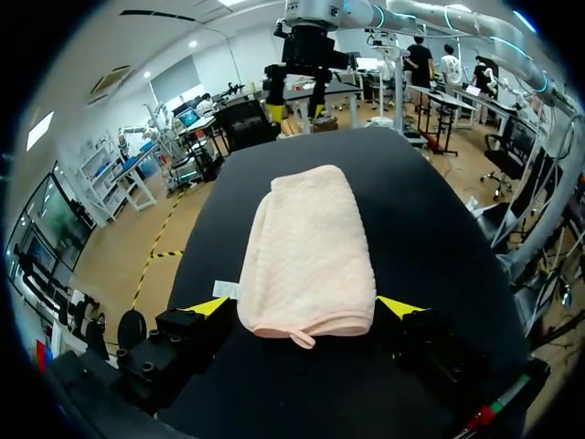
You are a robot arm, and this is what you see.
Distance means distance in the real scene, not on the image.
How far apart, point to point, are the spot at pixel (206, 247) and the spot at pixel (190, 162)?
2141 millimeters

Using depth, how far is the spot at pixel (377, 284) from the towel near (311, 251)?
117 millimeters

